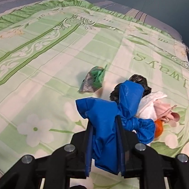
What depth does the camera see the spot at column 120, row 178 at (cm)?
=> 22.0 cm
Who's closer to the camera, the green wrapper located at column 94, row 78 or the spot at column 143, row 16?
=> the green wrapper located at column 94, row 78
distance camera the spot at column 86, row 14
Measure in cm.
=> 79.6 cm
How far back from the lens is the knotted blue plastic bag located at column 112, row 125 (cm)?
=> 10.5 cm
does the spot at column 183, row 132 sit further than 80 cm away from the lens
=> no
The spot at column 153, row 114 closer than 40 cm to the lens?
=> yes
